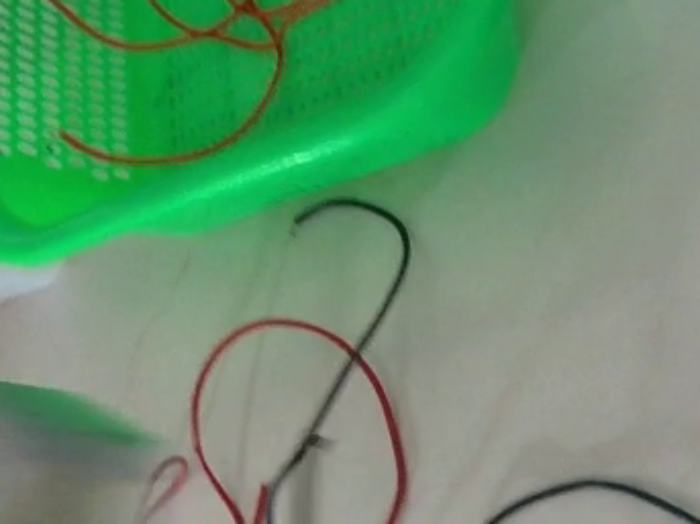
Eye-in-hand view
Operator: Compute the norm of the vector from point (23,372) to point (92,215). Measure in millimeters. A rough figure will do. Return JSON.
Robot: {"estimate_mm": 193}
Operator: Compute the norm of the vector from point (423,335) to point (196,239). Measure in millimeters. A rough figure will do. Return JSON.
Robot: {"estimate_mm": 135}
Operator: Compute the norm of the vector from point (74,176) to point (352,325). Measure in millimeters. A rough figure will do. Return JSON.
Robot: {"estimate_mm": 153}
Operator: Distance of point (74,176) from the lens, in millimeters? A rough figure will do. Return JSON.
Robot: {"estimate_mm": 381}
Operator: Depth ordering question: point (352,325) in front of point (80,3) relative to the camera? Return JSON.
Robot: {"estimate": true}
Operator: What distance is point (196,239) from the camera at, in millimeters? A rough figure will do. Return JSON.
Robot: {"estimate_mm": 396}
